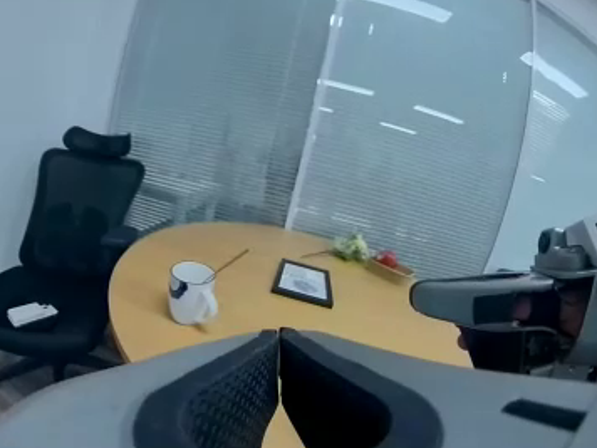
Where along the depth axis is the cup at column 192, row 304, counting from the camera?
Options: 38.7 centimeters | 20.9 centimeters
38.7 centimeters
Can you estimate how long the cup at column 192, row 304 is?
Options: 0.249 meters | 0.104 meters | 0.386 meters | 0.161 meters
0.104 meters
